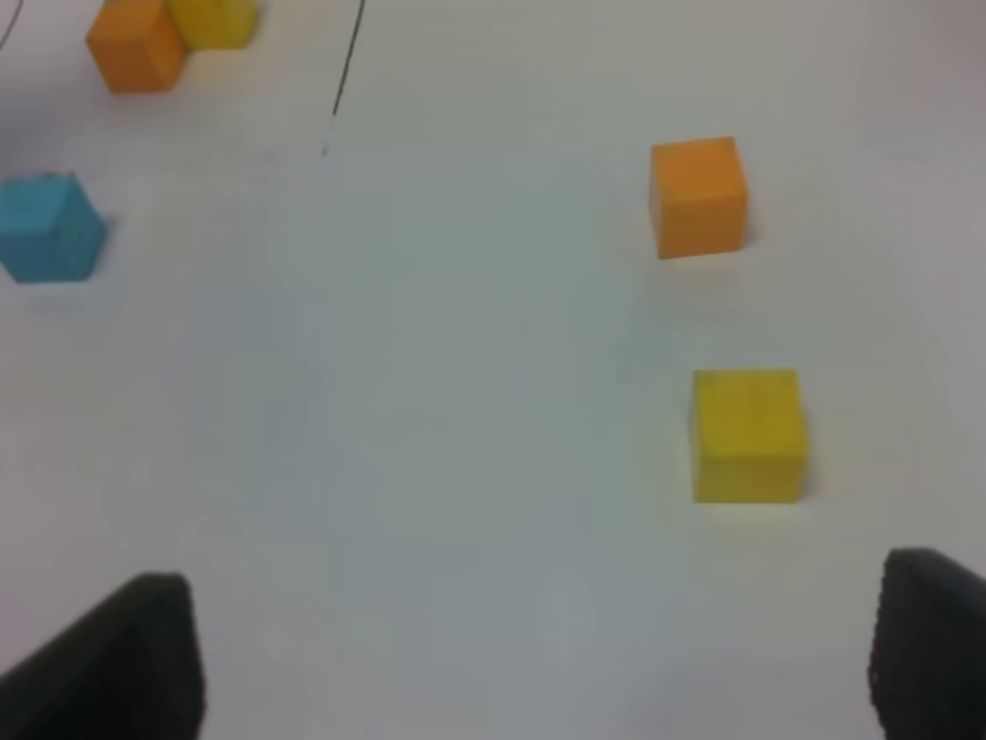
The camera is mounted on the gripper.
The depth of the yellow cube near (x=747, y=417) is 34.7 centimeters.
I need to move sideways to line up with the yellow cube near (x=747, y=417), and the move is 9.7 centimeters right.
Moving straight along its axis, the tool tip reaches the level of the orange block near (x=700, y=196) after 31.4 centimeters.
